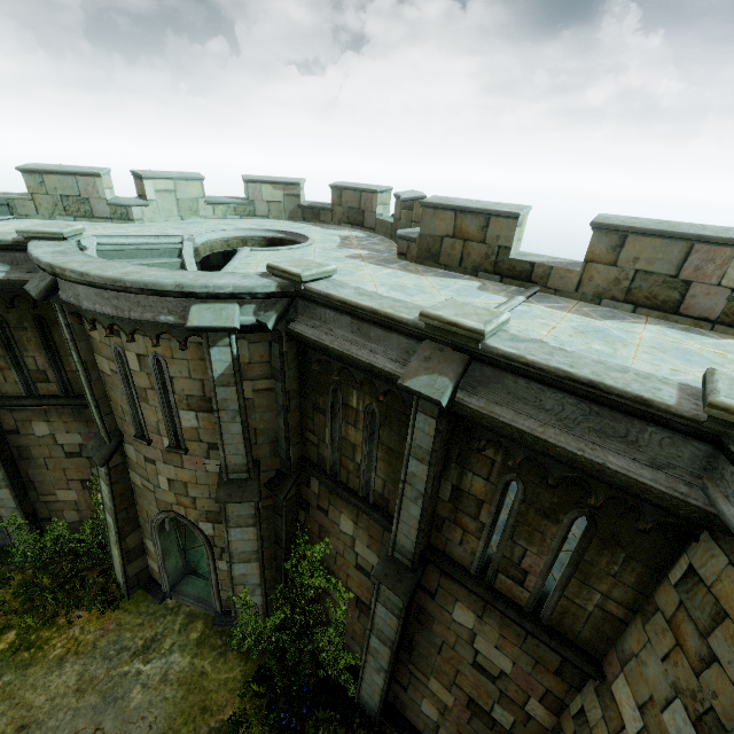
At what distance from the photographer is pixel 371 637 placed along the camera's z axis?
8375 mm

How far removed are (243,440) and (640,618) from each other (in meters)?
7.42

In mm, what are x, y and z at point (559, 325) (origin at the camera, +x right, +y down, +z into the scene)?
(3151, -687, 6020)

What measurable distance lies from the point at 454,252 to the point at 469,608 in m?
7.45

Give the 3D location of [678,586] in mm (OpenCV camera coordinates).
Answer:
(3666, 2585, 4320)

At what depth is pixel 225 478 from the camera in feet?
28.4

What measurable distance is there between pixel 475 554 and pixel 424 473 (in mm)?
1943

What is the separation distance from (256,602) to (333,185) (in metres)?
13.9

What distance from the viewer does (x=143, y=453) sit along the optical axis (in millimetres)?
9281

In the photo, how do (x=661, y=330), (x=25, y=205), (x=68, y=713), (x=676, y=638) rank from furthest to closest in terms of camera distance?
(x=25, y=205)
(x=68, y=713)
(x=661, y=330)
(x=676, y=638)

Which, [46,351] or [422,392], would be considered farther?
[46,351]

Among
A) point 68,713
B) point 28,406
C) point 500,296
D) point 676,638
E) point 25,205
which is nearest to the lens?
point 676,638

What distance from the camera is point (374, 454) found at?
734 centimetres

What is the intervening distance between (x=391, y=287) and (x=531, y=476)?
4.23 meters

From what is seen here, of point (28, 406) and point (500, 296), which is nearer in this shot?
point (500, 296)

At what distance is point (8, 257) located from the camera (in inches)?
346

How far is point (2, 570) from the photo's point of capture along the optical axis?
12.0 metres

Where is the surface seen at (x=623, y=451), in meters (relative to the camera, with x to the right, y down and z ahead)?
(2.97, 0.98, 4.25)

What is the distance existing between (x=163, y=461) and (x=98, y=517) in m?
5.93

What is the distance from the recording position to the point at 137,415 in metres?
8.73

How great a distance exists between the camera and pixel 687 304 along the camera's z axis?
6277 millimetres

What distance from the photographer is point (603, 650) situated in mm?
5520

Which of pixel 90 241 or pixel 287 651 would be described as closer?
pixel 90 241
